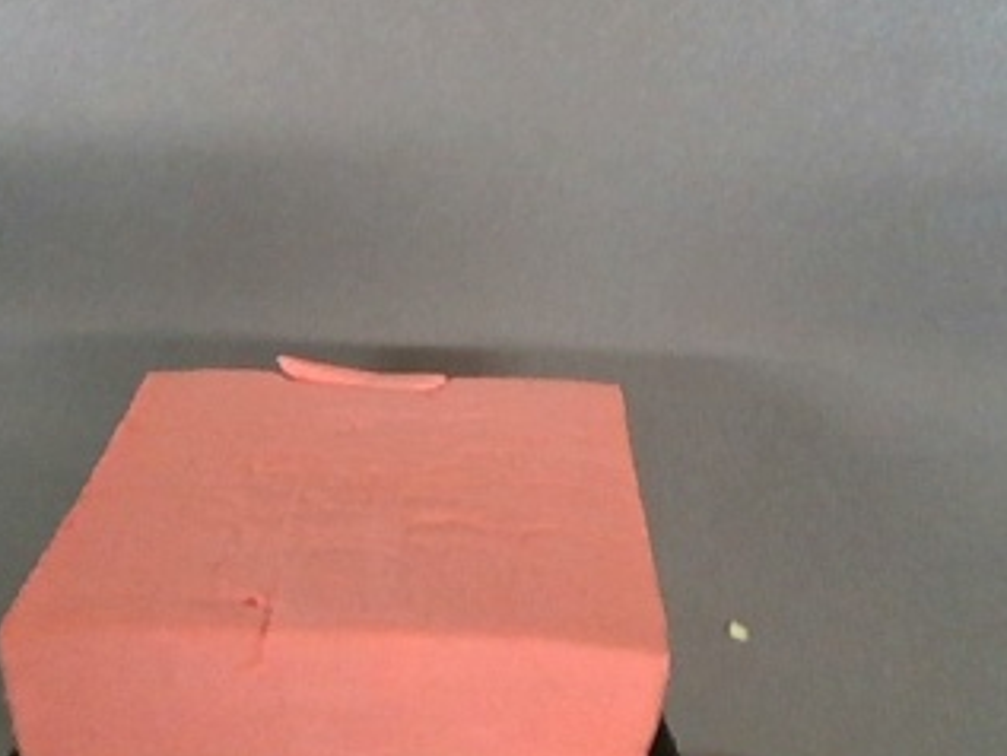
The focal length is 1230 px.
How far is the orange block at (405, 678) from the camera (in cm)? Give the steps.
Real size: about 6.3 cm
Edge pixels: (4, 678), (665, 678)
Size in the image = 665 - 4 = 661 px
Distance from the camera = focal length * real size / size in the image = 1230 * 6.3 / 661 = 11.7 cm
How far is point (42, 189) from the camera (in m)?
0.220
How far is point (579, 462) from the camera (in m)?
0.147
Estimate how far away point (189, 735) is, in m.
0.118
